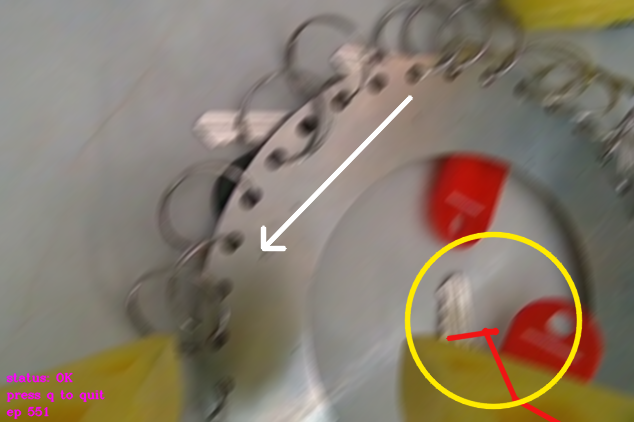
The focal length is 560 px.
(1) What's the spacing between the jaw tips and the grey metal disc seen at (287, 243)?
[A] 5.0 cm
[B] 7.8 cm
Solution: [A]
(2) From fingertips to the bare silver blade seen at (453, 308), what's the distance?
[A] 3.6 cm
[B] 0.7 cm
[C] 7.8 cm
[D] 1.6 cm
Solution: [C]
